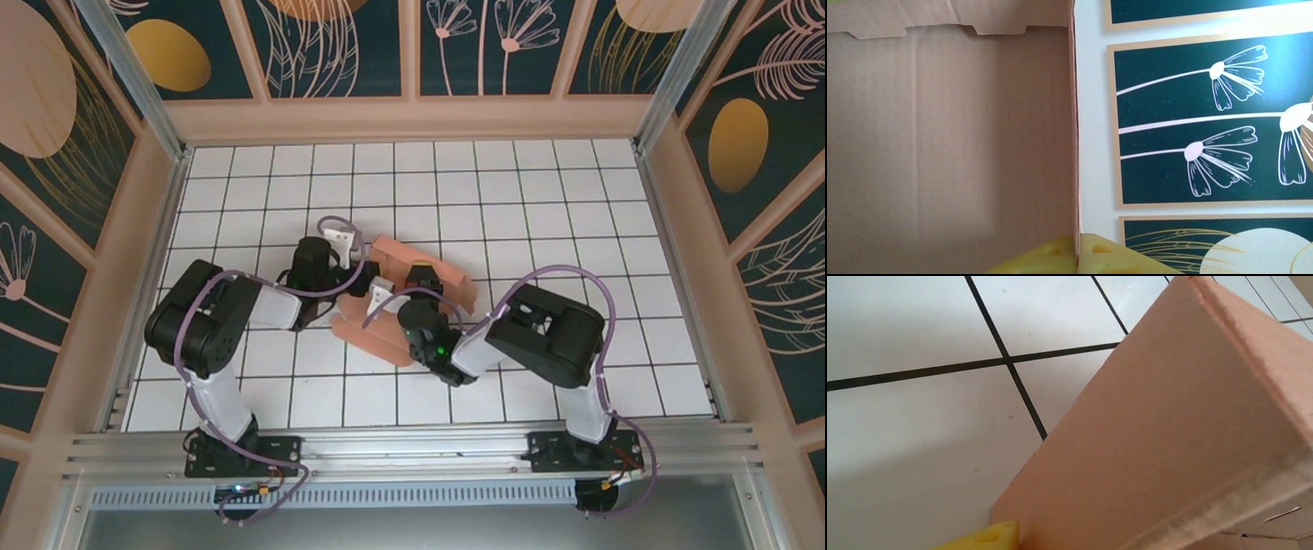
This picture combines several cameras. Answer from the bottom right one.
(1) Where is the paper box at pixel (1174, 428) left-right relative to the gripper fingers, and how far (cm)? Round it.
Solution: right 2 cm
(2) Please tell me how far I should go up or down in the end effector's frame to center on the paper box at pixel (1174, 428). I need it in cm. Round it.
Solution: up 5 cm
